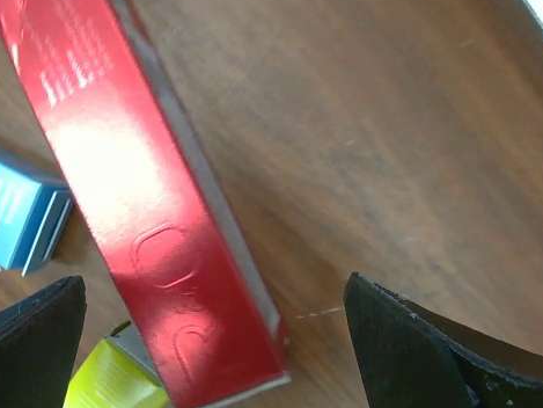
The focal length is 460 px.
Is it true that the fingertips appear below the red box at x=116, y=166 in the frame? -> Yes.
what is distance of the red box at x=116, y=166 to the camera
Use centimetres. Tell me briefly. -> The camera is 14.8 cm from the red box at x=116, y=166.
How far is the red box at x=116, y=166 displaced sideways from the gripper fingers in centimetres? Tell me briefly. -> For the red box at x=116, y=166: 3.1 cm left.
